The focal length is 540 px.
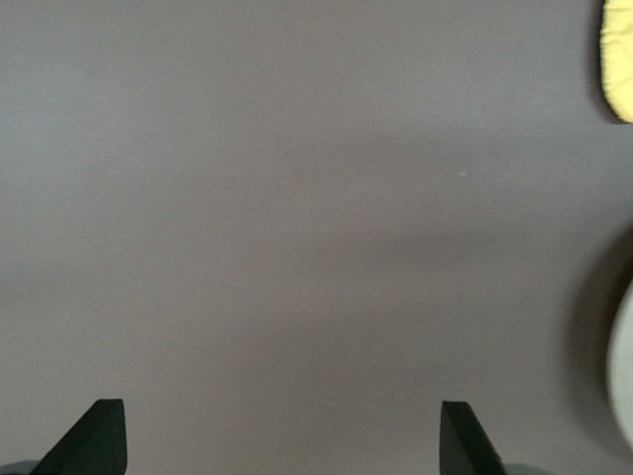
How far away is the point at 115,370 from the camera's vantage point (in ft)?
1.559

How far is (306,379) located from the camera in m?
0.500

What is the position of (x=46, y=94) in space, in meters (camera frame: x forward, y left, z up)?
(0.427, 0.217, 0.115)

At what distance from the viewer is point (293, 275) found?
48.0cm

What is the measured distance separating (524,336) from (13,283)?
18.42 inches

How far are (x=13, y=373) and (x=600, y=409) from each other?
56.6 cm

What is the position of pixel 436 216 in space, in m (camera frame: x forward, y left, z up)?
(0.487, -0.109, 0.020)

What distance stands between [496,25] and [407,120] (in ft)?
0.373

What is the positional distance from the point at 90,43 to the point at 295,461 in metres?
0.414

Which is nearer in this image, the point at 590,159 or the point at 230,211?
the point at 230,211

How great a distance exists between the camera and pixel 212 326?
18.84 inches

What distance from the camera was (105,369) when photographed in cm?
47.4

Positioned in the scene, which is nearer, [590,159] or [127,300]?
[127,300]

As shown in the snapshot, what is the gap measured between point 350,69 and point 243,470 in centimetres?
38.1

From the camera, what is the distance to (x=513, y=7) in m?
0.461

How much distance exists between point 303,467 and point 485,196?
0.309 meters

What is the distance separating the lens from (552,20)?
1.531ft

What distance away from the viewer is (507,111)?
1.566ft

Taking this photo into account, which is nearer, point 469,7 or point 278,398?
point 469,7

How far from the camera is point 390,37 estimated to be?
0.453m

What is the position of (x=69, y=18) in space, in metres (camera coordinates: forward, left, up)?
(0.419, 0.195, 0.174)
